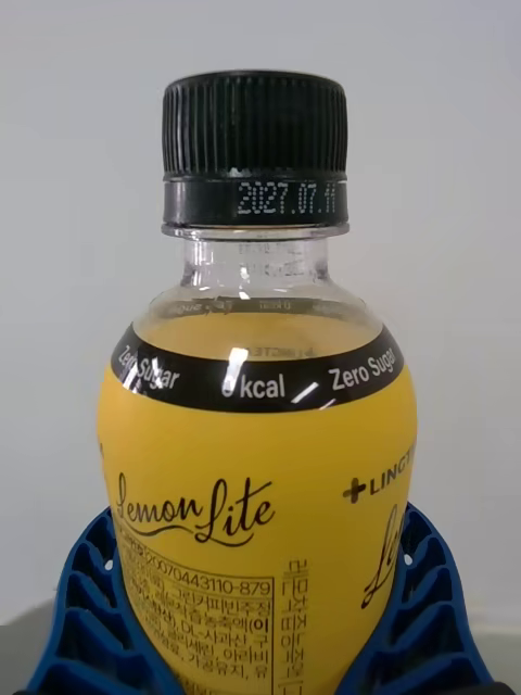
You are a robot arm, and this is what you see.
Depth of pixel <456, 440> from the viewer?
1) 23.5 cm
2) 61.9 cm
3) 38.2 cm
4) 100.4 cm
1
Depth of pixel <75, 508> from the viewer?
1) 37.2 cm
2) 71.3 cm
1
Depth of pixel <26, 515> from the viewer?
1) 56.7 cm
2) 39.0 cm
2
